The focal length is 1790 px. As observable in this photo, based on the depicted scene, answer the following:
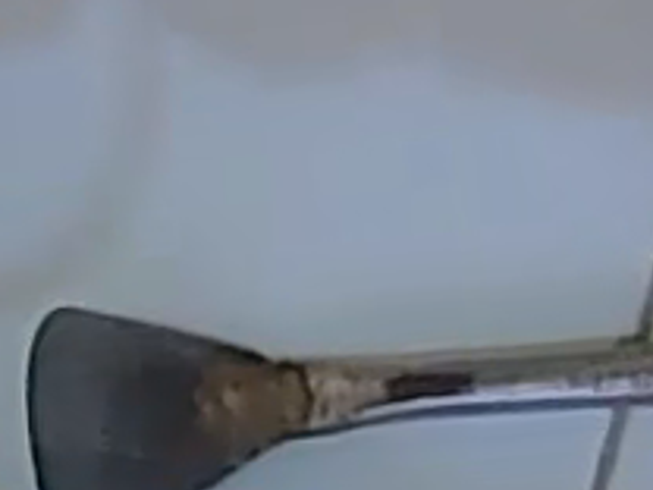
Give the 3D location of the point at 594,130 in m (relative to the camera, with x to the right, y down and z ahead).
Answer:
(0.062, -0.026, 0.410)

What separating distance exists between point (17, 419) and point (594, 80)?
0.500 feet

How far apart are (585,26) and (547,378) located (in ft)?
0.284

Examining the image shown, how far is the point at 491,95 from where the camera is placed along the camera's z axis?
413mm

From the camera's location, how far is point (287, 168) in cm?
41.1

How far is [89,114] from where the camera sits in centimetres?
41.2

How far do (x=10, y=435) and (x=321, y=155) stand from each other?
9.4cm

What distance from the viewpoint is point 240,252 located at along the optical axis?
1.338 ft

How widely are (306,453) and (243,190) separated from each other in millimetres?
62

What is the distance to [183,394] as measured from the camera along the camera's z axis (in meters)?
0.391

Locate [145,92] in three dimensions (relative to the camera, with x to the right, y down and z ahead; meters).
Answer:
(-0.042, -0.035, 0.414)

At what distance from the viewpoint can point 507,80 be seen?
414mm

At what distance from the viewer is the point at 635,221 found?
0.406 metres

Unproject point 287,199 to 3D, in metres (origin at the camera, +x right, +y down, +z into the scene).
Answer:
(-0.009, -0.010, 0.410)

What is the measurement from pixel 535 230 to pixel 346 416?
62 millimetres

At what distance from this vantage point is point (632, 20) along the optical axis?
41.7 cm

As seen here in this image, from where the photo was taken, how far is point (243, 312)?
1.328 ft

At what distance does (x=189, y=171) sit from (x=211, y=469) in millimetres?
69
